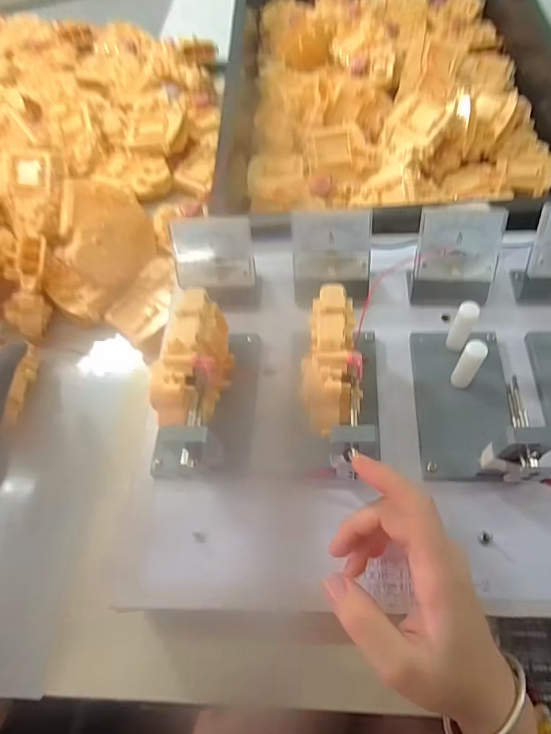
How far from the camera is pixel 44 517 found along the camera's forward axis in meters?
0.42

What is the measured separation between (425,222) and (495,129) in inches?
10.45

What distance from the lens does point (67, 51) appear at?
2.326 feet

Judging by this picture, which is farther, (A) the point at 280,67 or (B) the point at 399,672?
(A) the point at 280,67

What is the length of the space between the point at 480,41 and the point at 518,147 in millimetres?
238

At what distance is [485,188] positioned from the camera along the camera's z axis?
18.56 inches

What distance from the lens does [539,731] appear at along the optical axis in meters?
0.23

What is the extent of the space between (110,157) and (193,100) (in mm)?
143

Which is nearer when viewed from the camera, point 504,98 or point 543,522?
point 543,522

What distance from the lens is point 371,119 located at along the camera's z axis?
20.54 inches

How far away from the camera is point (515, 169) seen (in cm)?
47.7

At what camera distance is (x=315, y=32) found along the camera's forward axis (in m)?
0.58

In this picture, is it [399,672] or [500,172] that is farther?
[500,172]

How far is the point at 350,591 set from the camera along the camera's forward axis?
229 millimetres

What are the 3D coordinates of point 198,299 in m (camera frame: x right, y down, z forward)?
(-0.051, -0.048, 0.307)

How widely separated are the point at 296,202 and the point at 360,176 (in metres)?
0.08

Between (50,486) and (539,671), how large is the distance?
0.43 meters

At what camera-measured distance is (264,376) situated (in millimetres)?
360

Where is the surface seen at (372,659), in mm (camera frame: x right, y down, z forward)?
(49, 143, 212)

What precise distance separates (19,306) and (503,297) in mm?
461

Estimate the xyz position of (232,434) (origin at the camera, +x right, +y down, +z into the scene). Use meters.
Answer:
(-0.030, 0.051, 0.339)

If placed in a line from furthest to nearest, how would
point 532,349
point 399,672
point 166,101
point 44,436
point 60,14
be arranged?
point 60,14 > point 166,101 > point 44,436 > point 532,349 > point 399,672

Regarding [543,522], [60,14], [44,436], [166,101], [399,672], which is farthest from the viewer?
[60,14]
